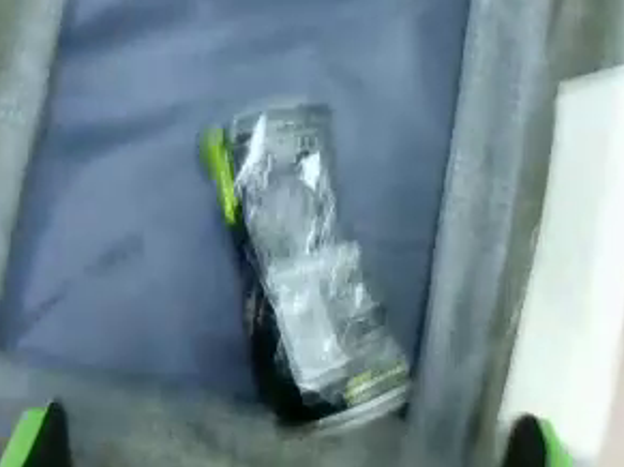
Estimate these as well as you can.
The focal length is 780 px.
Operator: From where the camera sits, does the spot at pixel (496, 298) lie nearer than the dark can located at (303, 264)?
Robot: No
